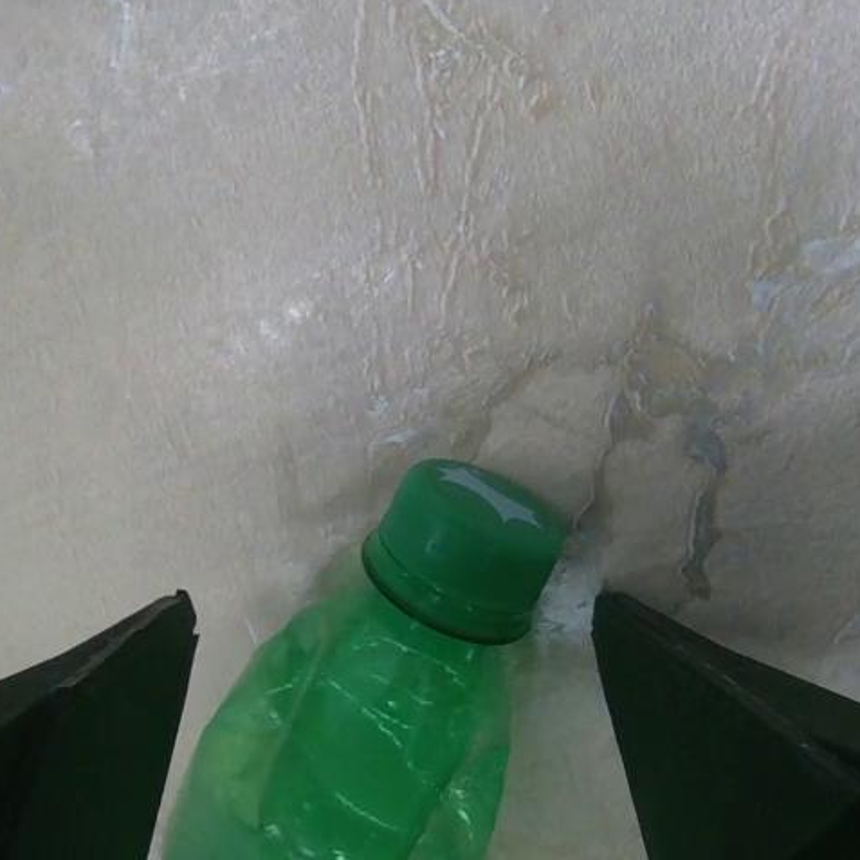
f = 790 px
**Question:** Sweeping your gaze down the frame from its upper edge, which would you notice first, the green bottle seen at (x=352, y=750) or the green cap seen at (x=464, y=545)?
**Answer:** The green cap.

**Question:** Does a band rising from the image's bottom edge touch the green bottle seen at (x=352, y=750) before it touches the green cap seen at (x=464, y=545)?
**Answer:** Yes.

